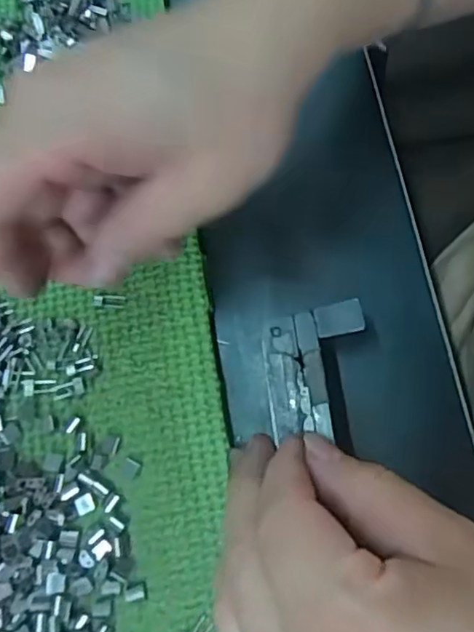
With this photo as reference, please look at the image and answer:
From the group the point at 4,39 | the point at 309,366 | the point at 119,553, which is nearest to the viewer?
the point at 309,366

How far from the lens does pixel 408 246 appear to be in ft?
0.808

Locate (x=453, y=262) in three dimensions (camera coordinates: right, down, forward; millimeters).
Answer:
(132, -33, 335)

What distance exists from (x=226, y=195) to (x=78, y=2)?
0.169 m

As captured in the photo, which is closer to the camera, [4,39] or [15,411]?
[15,411]

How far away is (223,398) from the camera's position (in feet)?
0.793

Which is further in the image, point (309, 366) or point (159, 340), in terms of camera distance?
point (159, 340)

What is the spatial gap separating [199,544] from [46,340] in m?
0.100

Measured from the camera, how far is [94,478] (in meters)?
0.242

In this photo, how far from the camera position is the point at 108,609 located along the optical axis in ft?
0.769

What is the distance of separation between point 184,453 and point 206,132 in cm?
12.9

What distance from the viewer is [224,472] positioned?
0.770 feet

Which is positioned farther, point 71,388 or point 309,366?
point 71,388

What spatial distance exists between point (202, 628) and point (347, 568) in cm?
10.3

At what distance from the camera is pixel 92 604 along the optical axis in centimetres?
23.5

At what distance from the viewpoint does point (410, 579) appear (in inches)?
5.68

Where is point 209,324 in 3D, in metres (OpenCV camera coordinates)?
(-0.009, 0.002, 0.248)

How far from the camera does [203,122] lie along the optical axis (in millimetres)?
160

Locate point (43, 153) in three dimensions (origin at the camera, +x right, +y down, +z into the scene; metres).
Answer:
(-0.050, -0.044, 0.158)

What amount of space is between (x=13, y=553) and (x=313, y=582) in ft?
0.443

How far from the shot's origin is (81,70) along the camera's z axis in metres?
0.152

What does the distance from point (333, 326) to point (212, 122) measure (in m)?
0.090

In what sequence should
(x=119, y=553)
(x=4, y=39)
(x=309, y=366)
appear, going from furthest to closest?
(x=4, y=39) > (x=119, y=553) > (x=309, y=366)
